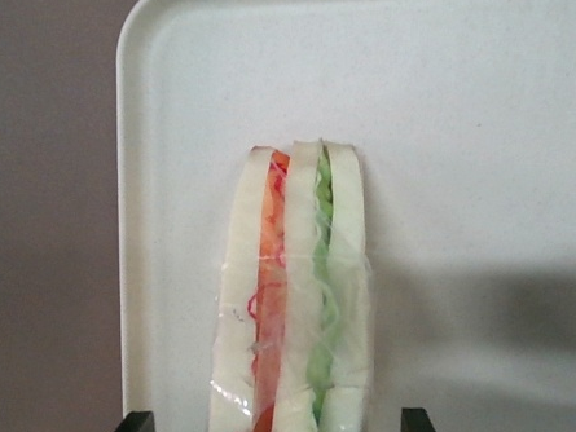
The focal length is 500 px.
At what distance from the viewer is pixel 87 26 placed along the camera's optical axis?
0.810ft

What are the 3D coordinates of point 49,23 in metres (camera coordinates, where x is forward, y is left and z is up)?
(0.252, 0.115, 0.093)

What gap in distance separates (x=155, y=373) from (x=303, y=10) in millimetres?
181

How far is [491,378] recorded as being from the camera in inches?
7.86

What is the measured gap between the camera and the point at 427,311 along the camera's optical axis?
0.673 feet

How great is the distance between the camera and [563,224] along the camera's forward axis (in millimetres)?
189

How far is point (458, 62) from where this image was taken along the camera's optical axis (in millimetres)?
197

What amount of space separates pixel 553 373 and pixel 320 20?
0.173 metres

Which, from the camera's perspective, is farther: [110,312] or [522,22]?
[110,312]

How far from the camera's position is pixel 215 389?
0.438 feet

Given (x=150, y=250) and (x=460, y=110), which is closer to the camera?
(x=460, y=110)

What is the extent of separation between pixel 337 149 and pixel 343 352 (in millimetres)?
73

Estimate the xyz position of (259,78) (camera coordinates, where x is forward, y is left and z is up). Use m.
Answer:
(0.221, 0.012, 0.059)

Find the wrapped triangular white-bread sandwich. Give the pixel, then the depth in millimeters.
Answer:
[293,349], 138 millimeters

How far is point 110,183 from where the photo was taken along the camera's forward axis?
0.816 feet

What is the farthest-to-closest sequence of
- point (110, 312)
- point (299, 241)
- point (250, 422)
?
point (110, 312), point (299, 241), point (250, 422)

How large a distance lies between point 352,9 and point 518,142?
0.281 ft

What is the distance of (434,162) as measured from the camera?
20.2 cm
